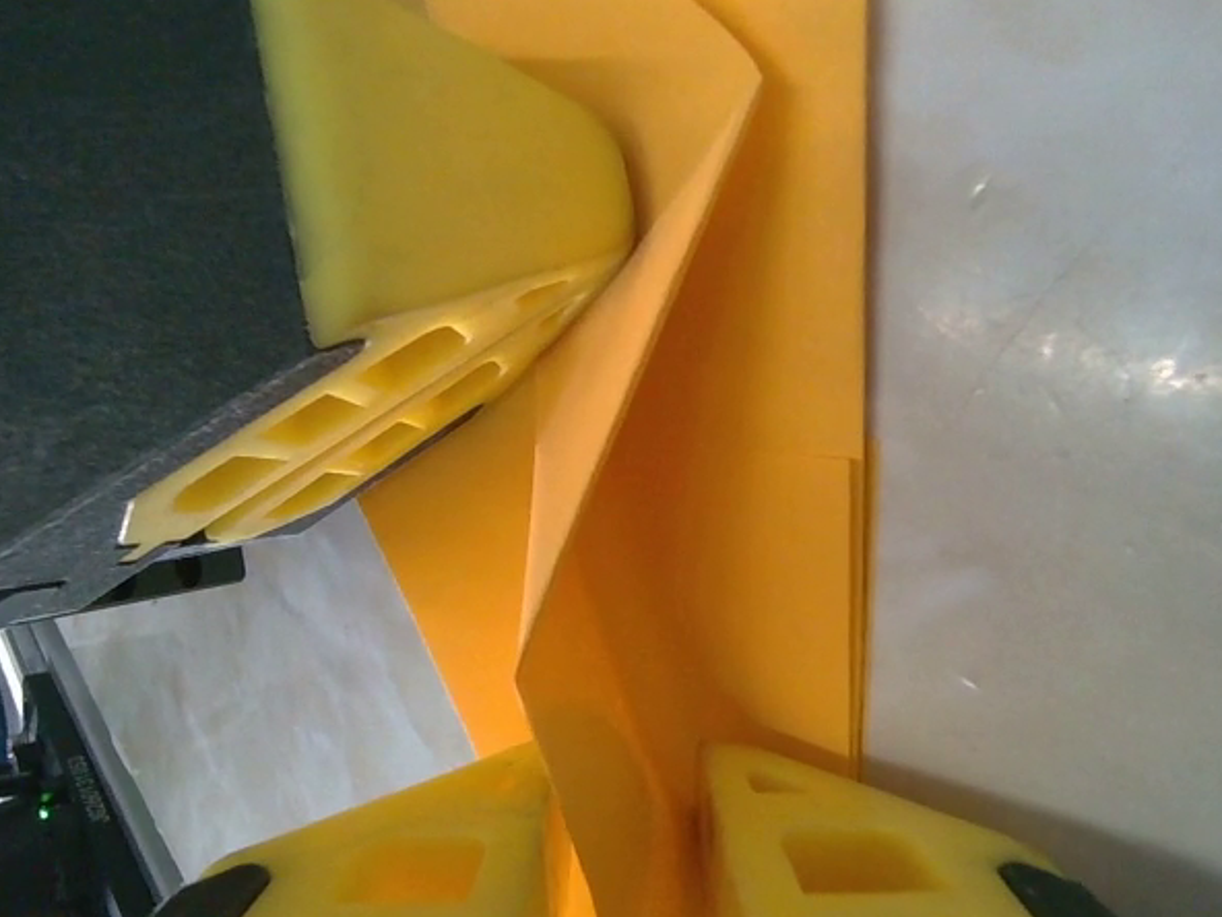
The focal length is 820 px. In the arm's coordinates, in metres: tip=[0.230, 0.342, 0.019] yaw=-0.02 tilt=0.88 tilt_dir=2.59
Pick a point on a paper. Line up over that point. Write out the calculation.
Paper: pixel (735, 486)
Going straight down, the gripper lands at: (637, 780)
Offset right in the picture ≈ 0.008 m
Offset up in the picture ≈ 0.033 m
Picture right, in the arm's axes = (cos(yaw), sin(yaw)) = (cos(-0.02), sin(-0.02)) = (1.000, -0.020)
Picture up, in the arm's axes = (-sin(yaw), cos(yaw)) = (0.020, 1.000)
Move = offset right × picture right + offset up × picture up = 0.008 × (1.000, -0.020) + 0.033 × (0.020, 1.000) = (0.009, 0.033) m
New position = tip + move = (0.230, 0.342) + (0.009, 0.033) = (0.239, 0.375) m
Distance to move = √(0.009² + 0.033²) = 0.034 m
Lined up before moving (within 0.02 m)? 0.034 ≥ 0.02, so no
